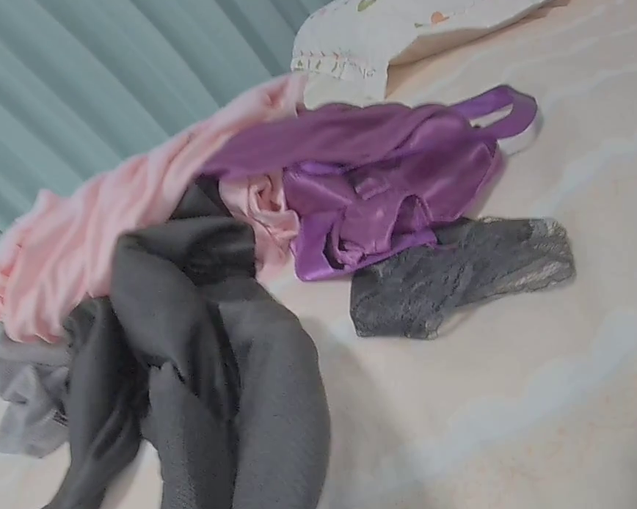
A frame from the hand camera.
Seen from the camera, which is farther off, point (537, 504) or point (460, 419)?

point (460, 419)

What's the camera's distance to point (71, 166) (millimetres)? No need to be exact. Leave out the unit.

1258

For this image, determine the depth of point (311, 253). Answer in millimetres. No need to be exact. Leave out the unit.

234

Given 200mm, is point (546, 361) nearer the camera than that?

yep

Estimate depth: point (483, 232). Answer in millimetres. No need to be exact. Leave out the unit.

171

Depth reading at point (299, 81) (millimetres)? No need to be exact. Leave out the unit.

353

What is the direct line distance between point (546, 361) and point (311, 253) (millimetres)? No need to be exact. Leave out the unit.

143

